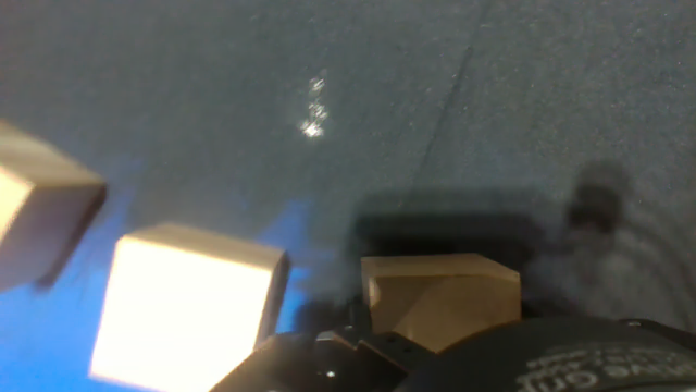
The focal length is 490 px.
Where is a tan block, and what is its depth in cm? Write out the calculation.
Position in the image: (440, 297)
Endpoints: (370, 305), (520, 300)
Size in pixels = √((520 - 370)² + (305 - 300)²) = 150 px
Real size ≈ 5.5 cm
Distance = focal length × real size / size in pixels = 490 × 5.5 / 150 = 18.0 cm
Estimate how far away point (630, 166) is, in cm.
25.8
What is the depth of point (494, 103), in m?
0.252
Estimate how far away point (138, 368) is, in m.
0.199
